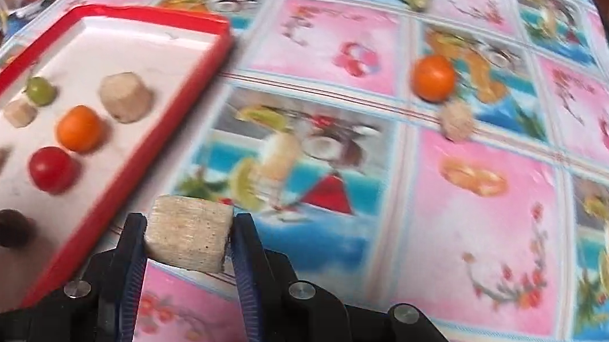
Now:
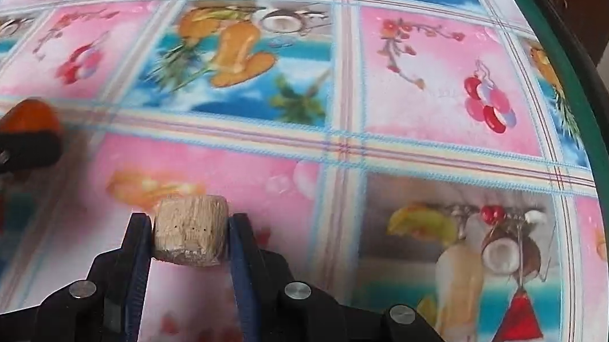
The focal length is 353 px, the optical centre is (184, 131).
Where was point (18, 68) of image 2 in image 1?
[276, 49]
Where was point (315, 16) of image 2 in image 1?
[515, 57]
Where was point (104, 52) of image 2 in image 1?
[378, 53]
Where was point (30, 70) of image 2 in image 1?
[295, 53]
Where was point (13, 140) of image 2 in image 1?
moved
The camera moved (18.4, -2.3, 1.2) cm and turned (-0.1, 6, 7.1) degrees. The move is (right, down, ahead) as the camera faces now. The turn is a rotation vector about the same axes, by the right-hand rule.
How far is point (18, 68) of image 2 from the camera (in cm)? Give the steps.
In image 1: (276, 49)
Lens distortion: too large to triangulate
Estimated depth ≈ 28.0 cm
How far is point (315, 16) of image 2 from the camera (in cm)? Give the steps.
In image 1: (515, 57)
Lens distortion: too large to triangulate
Estimated depth ≈ 23.5 cm
